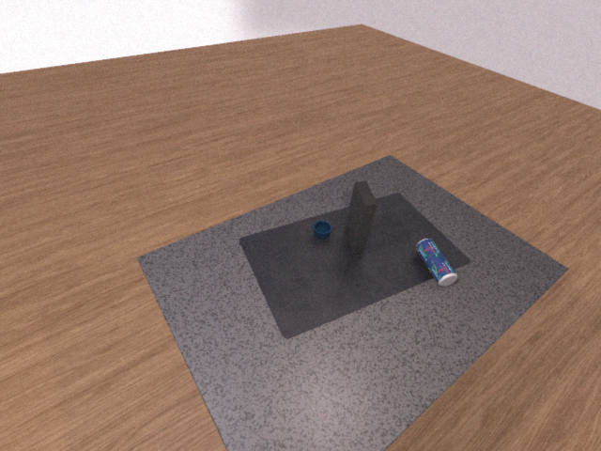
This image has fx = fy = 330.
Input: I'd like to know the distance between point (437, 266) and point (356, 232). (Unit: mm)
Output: approx. 229 millimetres
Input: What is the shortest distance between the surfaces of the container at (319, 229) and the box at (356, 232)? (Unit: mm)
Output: approx. 46 millimetres
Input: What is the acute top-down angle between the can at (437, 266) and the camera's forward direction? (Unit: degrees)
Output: approx. 16 deg
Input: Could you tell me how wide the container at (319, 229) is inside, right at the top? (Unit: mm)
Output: approx. 49 millimetres
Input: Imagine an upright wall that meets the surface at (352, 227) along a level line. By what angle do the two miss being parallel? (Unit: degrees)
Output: approx. 0 deg
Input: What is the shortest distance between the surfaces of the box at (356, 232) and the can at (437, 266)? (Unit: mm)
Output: approx. 148 millimetres
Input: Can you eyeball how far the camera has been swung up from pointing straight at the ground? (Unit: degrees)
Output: approx. 46 deg
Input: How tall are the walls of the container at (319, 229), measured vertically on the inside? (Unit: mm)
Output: approx. 23 millimetres
